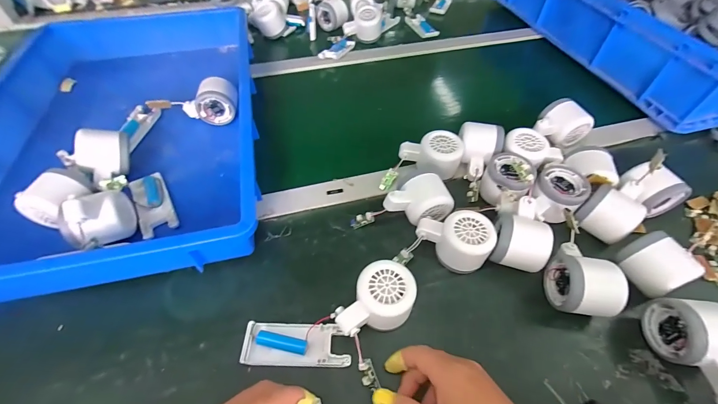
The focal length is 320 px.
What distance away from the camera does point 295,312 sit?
345 mm

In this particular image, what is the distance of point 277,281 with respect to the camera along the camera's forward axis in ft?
1.201

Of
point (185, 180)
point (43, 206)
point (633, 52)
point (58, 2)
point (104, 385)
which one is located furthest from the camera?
point (58, 2)

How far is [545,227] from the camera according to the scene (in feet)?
1.155

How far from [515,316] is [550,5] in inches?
26.40

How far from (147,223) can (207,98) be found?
208mm

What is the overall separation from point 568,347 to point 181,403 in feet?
1.266

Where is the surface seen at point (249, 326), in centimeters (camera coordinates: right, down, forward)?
(-11.2, 12.7, 32.4)

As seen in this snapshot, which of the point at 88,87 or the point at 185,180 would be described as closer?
the point at 185,180

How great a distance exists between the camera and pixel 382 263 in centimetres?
32.5

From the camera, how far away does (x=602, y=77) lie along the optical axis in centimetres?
59.6

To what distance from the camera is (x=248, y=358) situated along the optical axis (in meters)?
0.307

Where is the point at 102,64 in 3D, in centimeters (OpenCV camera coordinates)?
(-49.6, -26.6, 61.6)

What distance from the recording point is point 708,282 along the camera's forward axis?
371 mm

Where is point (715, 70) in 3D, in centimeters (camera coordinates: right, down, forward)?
(48.7, -18.0, 43.4)

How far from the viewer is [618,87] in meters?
0.571

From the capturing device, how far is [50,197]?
37.1 cm

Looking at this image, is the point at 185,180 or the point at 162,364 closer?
the point at 162,364

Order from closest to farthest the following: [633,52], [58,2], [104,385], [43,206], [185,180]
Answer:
[104,385], [43,206], [185,180], [633,52], [58,2]

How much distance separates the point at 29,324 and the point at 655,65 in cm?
90.3

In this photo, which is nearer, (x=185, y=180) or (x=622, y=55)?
(x=185, y=180)

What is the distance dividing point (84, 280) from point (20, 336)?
9.3 cm

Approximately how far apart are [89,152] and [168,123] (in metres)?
0.137
